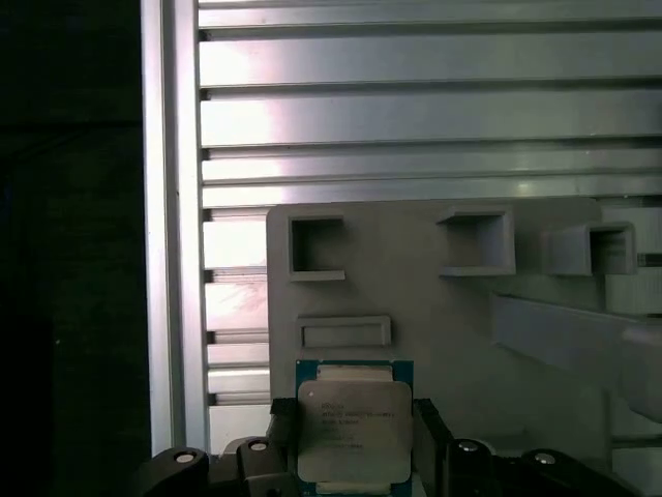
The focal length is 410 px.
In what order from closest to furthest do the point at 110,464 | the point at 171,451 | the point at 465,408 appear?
the point at 171,451 < the point at 465,408 < the point at 110,464

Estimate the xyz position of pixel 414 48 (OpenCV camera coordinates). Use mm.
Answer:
(57, -136, 272)

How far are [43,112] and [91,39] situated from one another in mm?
236

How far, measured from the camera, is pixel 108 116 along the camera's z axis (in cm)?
110.0

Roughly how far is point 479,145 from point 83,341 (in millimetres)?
1155

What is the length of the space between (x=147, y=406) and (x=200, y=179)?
1016 mm

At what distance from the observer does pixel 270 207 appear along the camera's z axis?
10.63 inches

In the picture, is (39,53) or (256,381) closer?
(256,381)

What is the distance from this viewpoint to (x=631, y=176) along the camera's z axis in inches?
10.70

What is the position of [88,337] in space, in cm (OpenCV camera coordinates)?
(-64.4, 22.5, 108.9)

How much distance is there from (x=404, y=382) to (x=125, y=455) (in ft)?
3.941

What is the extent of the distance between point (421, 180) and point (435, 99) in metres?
0.055

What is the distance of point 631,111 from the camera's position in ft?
0.894

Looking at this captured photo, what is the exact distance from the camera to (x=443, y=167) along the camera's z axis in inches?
10.66

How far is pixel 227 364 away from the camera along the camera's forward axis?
0.266 m

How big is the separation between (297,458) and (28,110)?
132.8cm

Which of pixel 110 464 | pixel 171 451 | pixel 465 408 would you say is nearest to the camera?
pixel 171 451

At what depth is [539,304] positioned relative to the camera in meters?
0.207

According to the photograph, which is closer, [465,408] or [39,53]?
[465,408]

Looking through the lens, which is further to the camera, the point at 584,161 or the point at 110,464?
the point at 110,464

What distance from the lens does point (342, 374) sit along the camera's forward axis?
0.509ft

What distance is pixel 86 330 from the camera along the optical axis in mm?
1089

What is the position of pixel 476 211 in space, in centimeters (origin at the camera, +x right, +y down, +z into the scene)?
(8.1, -2.2, 22.5)
